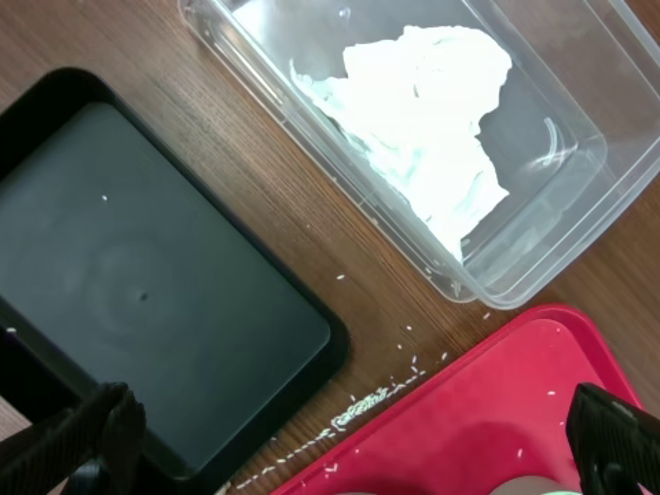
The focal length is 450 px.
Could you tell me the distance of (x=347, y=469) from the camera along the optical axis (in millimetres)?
350

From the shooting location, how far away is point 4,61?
32.6 centimetres

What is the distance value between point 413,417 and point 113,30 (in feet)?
1.215

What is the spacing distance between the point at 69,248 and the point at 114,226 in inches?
1.39

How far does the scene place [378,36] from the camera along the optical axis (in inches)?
13.65

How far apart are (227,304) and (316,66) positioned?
0.193m

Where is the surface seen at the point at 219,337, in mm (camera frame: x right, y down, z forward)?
(-83, 68, 340)

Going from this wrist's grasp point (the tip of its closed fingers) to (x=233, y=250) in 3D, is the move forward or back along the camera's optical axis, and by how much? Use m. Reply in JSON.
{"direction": "forward", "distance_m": 0.245}

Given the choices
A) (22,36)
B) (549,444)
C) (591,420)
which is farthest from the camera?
(549,444)

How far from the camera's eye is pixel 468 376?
1.169 ft

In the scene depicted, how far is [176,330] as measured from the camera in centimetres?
33.8

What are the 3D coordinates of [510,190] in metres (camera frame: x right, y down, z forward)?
(0.148, -0.047, 0.357)

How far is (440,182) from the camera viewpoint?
337 mm

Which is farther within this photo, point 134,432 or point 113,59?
point 113,59

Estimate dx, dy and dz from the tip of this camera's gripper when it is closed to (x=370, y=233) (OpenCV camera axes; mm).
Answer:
(28, -45, 256)

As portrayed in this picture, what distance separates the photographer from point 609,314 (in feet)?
1.214

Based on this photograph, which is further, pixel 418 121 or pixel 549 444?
pixel 549 444

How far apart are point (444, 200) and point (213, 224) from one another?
176 millimetres

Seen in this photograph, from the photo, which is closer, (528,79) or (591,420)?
(591,420)

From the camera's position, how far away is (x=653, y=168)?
0.870 feet

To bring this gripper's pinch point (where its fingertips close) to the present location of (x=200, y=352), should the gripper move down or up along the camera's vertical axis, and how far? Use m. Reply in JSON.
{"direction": "down", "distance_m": 0.045}

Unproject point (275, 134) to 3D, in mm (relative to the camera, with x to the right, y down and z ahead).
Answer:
(-41, -86, 344)

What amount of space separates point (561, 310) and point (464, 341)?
83 millimetres

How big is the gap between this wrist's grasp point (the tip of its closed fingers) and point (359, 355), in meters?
0.262

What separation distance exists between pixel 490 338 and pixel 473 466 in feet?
0.351

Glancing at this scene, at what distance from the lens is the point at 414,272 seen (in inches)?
13.95

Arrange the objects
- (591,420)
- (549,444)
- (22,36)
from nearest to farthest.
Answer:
(591,420) → (22,36) → (549,444)
